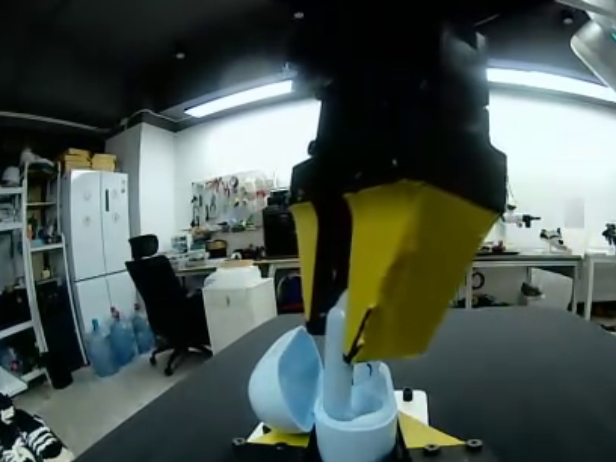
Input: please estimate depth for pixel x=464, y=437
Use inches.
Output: 8.2 inches
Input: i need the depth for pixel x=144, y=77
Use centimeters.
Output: 327.6 centimeters
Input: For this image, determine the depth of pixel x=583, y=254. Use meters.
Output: 1.905 meters
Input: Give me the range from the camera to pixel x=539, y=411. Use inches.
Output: 8.4 inches
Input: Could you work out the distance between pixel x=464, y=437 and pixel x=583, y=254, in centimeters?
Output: 270.6 centimeters
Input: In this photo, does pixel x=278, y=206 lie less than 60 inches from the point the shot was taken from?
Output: No
